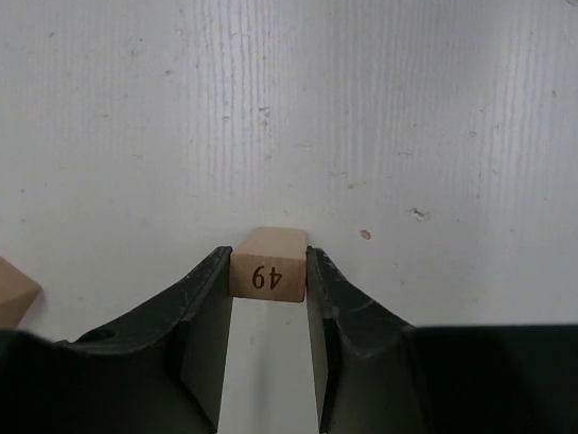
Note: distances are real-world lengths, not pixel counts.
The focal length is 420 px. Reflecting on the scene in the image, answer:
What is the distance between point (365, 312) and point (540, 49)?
0.177m

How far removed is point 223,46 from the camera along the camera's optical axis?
202mm

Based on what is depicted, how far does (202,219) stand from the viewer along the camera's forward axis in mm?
209

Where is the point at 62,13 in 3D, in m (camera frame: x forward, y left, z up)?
(0.205, 0.115, 0.103)

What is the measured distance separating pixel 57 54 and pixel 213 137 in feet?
0.300

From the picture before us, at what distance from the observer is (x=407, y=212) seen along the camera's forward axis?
20.2 centimetres

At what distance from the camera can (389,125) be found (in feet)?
0.654

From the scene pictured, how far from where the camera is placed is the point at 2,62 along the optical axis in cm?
20.9

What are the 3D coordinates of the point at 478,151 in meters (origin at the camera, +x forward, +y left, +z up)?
(0.198, -0.091, 0.031)

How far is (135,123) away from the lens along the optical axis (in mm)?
207

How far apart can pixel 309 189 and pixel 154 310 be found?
0.128 metres

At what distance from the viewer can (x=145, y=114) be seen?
206mm

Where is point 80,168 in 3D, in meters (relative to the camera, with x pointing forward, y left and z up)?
(0.211, 0.107, 0.025)

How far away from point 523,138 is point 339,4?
0.108 meters

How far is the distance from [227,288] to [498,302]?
0.146 metres

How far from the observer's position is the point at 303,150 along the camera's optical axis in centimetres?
20.3

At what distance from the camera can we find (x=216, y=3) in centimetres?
20.0

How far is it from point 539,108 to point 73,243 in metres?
0.240
